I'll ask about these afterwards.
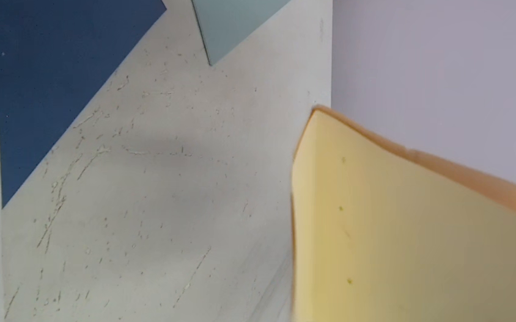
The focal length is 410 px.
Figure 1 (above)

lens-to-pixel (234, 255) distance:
0.38 m
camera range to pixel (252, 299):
0.42 m
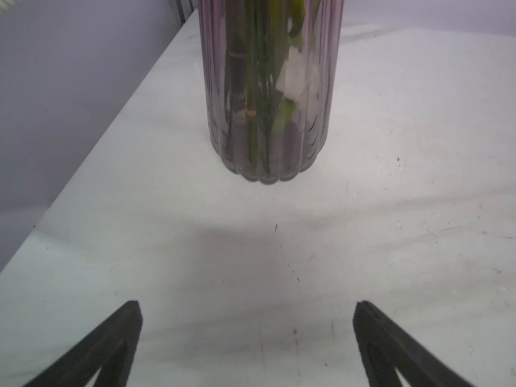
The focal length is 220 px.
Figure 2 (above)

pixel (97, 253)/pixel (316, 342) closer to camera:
pixel (316, 342)
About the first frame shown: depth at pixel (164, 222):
0.30 m
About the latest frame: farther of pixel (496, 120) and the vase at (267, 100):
pixel (496, 120)
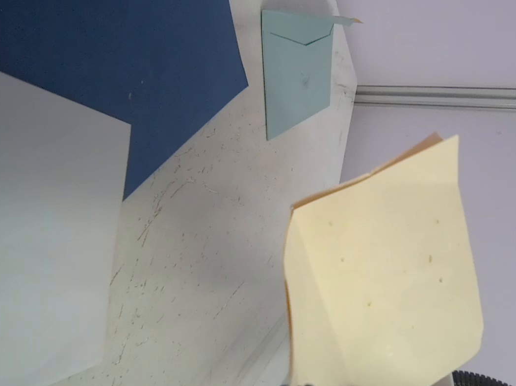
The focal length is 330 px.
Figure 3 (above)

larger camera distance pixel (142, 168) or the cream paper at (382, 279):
pixel (142, 168)
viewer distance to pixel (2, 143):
0.15 m
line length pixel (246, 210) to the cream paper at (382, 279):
0.21 m
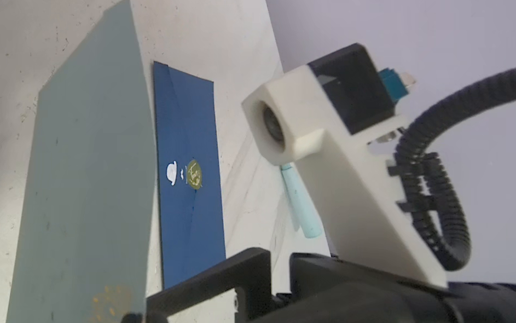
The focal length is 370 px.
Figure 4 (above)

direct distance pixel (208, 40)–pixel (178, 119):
0.13 m
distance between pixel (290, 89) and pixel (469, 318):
0.08 m
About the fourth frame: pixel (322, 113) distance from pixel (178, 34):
0.31 m
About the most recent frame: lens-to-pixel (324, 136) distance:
0.15 m
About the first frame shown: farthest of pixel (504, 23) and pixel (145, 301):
pixel (504, 23)
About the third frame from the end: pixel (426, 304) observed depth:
0.15 m
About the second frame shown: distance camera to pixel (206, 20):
0.11 m
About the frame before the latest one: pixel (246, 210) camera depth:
0.33 m
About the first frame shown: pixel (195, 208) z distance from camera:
0.33 m
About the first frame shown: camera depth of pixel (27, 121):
0.20 m
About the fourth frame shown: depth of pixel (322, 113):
0.15 m
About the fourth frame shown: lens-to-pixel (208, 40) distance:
0.47 m
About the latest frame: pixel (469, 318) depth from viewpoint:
0.12 m
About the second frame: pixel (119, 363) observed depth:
0.08 m
